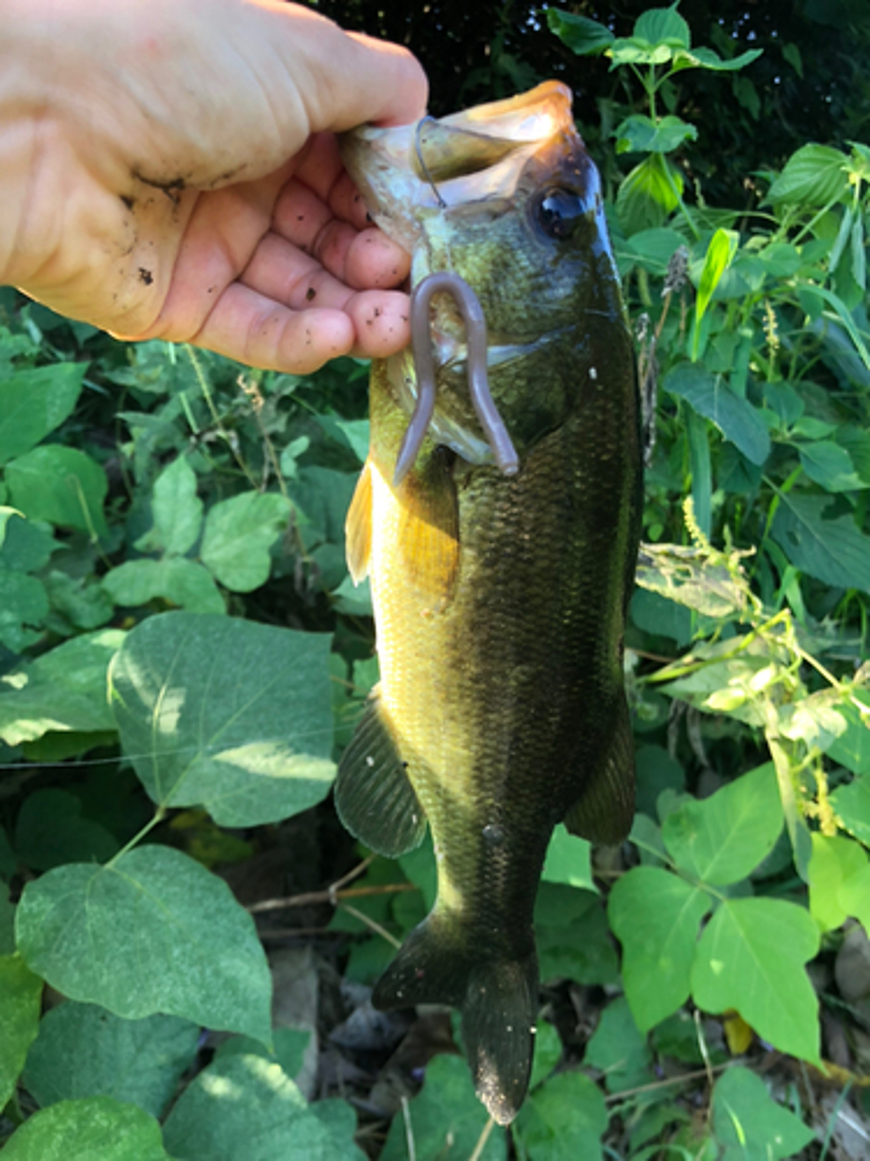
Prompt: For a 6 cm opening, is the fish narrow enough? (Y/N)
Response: N

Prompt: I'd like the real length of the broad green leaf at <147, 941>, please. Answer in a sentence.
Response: The true length of the broad green leaf at <147, 941>, not its pixel size, is 8.4 cm.

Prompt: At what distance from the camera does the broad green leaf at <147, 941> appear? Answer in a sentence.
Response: The broad green leaf at <147, 941> appears at a camera distance of 36.2 cm.

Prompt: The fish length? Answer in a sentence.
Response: The true length of the fish, not its pixel size, is 32.1 cm.

